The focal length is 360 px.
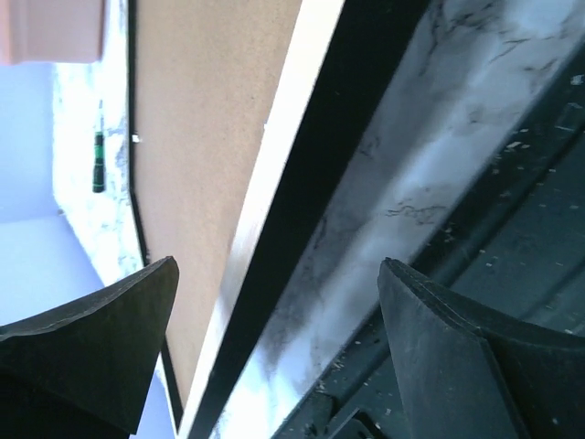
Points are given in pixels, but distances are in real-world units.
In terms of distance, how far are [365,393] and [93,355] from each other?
257mm

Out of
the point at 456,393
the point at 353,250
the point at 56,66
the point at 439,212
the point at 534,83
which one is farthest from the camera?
the point at 56,66

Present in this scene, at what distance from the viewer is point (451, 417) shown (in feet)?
0.28

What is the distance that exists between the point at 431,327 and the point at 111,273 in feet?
2.18

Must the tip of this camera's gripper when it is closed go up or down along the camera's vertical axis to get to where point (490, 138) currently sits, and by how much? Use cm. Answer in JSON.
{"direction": "up", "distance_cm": 6.6}

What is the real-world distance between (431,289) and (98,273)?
2.407 ft

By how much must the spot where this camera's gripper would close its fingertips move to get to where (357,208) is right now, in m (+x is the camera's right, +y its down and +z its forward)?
(0.052, -0.030, 0.113)

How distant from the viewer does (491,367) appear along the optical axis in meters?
0.07

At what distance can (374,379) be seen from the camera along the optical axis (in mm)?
284

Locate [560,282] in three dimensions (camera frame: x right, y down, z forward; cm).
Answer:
(14.0, 3.1, 18.7)

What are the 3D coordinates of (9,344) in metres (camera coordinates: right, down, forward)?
(-0.052, 0.022, 0.065)

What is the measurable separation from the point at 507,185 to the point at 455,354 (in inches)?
5.90

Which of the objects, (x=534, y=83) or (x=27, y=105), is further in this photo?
(x=27, y=105)

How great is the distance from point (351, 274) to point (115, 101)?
1.396 feet

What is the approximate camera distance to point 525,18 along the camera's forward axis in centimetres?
17.5

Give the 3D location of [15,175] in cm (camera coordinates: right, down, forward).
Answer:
(-58.0, -10.1, 73.5)

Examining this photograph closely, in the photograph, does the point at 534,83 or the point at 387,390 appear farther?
the point at 387,390

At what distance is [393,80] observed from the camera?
226mm

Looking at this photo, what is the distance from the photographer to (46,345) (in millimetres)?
70

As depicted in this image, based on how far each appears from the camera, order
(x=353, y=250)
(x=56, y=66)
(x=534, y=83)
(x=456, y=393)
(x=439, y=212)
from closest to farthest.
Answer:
(x=456, y=393), (x=534, y=83), (x=439, y=212), (x=353, y=250), (x=56, y=66)

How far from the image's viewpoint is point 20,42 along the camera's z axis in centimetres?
42.4

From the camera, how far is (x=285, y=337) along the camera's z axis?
34.5 centimetres

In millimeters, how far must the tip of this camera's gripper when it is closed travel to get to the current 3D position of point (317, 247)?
149

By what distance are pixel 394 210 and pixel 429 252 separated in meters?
0.04

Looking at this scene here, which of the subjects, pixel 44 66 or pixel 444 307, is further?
pixel 44 66

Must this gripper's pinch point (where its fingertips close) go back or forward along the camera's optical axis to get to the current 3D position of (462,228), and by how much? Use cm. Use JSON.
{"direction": "forward", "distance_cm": 6.8}

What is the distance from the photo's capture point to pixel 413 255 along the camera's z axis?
240 millimetres
